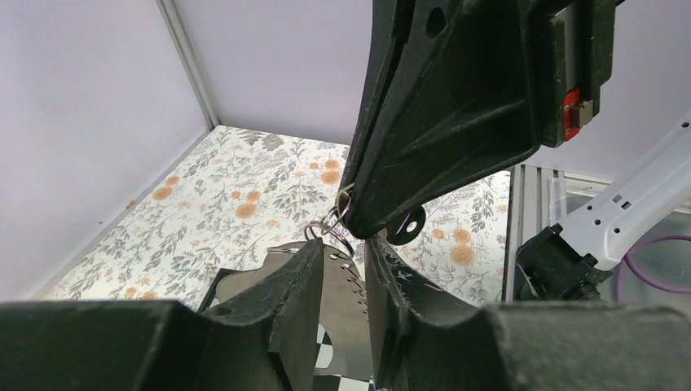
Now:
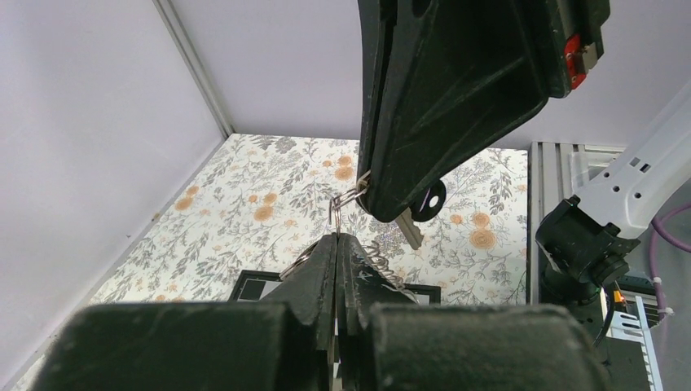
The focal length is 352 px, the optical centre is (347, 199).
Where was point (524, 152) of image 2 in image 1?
[507, 173]
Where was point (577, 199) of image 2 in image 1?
[559, 228]
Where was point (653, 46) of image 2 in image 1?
[636, 86]
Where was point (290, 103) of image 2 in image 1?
[281, 100]
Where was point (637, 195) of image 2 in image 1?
[616, 230]
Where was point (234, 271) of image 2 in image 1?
[211, 268]
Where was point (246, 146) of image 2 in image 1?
[232, 139]
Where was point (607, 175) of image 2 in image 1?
[590, 208]
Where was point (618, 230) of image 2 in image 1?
[595, 261]
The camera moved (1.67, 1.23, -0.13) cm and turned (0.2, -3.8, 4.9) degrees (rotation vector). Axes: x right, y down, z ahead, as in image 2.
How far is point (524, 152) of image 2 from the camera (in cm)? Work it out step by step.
Match in image 1: (507, 173)
Lens distortion: small
Corrected for the turn = (507, 173) rotated by (-0.2, 3.8, -4.9) degrees = (533, 158)
Disparity in x = 533 − 524 = 9 px, too small to triangulate
Estimated depth ≈ 67.0 cm
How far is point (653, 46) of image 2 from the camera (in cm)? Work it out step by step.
Match in image 1: (636, 86)
Lens distortion: small
Corrected for the turn = (636, 86) rotated by (-0.2, 3.8, -4.9) degrees = (665, 54)
Disparity in x = 665 − 653 = 12 px
Pixels from centre = 665 − 347 = 318 px
Depth = (focal length × move right − pixels from centre × move ahead) / disparity = (352 × 1.67 − 318 × (-0.13)) / 12 = (587.84 − (-41.34)) / 12 = 629.18 / 12 = 52.4 cm
